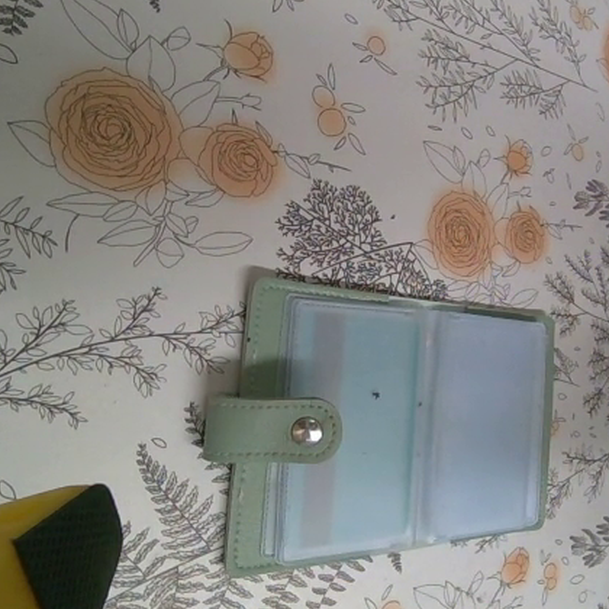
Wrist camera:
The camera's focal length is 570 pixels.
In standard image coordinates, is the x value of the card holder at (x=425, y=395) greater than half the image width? Yes
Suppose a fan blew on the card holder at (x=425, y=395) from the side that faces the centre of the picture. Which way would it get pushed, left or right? Right
